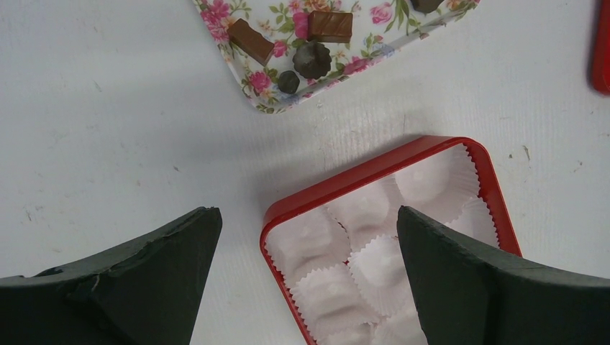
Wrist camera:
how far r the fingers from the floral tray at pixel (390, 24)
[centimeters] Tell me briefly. Approximately 19.6 cm.
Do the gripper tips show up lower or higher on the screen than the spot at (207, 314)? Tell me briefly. In the photo, the gripper tips appear higher than the spot at (207, 314).
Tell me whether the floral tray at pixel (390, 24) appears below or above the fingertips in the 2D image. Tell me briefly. In the 2D image, the floral tray at pixel (390, 24) is above the fingertips.
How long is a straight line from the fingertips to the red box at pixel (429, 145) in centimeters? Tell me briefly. Something like 13.7 cm.
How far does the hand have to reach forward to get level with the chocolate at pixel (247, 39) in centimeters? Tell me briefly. About 15.2 cm along the axis.
